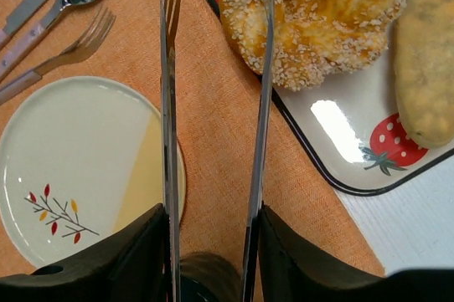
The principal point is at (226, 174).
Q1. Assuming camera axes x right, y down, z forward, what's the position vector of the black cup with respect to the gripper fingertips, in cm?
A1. (-0.5, 6.3, 9.6)

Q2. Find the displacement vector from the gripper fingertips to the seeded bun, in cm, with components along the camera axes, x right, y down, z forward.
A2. (8.1, -12.6, 7.3)

